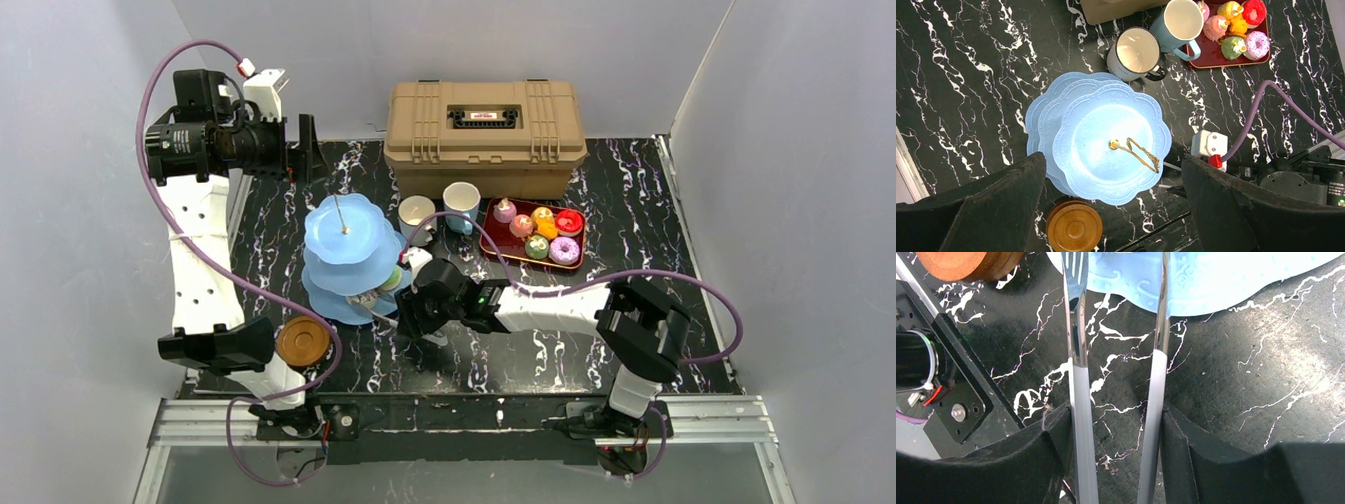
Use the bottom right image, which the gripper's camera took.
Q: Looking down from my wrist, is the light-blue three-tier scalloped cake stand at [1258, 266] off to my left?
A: No.
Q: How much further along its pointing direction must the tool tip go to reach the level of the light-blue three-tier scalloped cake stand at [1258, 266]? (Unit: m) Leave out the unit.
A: 0.066
